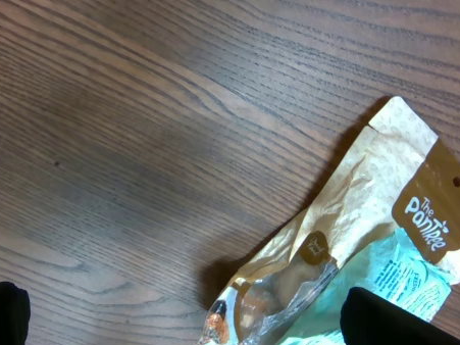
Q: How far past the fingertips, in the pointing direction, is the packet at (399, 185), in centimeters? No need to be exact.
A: Approx. 13 centimeters
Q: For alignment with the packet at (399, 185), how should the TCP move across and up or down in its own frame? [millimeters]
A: Right 146 millimeters, then down 25 millimeters
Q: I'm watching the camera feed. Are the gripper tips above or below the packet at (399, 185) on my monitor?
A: Below
